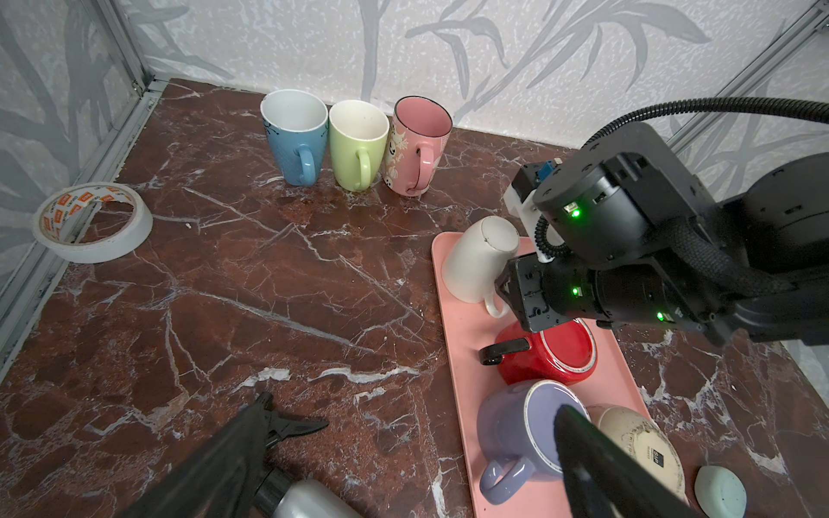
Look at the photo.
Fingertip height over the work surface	25cm
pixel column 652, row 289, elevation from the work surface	23cm
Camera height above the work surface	35cm
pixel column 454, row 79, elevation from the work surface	7cm
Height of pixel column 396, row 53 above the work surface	9cm
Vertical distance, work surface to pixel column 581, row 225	24cm
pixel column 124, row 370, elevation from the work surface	0cm
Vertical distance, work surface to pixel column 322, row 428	0cm
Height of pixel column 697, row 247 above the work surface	27cm
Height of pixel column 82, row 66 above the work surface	3cm
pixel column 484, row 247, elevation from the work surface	11cm
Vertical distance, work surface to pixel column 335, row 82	2cm
